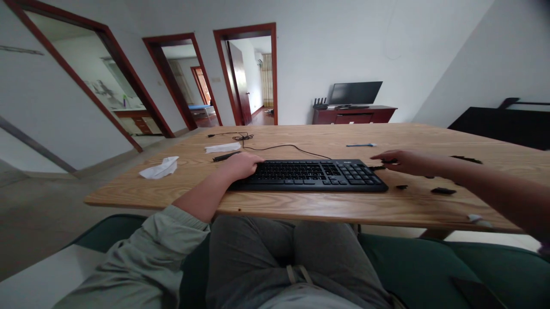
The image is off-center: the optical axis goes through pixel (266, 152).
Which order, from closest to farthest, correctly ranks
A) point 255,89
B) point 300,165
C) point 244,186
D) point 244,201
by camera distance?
point 244,201
point 244,186
point 300,165
point 255,89

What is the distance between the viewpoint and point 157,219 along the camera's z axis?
220 mm

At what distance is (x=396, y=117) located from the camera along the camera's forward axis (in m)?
2.126

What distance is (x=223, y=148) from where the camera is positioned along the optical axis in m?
0.568

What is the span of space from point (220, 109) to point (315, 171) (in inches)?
108.38

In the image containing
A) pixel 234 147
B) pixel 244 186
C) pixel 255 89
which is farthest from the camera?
pixel 255 89

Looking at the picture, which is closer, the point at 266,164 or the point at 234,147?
the point at 266,164

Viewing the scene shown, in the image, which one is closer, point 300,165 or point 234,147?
point 300,165

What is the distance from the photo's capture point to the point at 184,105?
263.4 cm

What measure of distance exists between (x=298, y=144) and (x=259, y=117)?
484.8 cm

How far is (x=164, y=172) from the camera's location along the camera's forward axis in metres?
0.425

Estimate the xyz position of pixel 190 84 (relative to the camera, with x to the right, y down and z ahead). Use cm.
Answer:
(-300.3, -357.3, 521.7)

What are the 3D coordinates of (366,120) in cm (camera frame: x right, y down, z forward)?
(164.4, -69.9, 216.9)

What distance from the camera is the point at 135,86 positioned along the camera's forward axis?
1.965 m

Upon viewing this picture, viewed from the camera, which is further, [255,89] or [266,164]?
[255,89]

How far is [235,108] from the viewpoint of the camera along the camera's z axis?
2679 mm

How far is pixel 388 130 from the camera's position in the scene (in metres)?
0.711

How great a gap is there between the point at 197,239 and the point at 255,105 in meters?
5.211

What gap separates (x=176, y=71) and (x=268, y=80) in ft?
11.751

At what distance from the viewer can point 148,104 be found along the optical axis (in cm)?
219.9

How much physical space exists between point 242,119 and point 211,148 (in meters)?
2.525

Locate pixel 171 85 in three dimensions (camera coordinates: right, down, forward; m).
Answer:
(-1.649, -1.546, 2.293)

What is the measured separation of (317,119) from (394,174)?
222.4cm
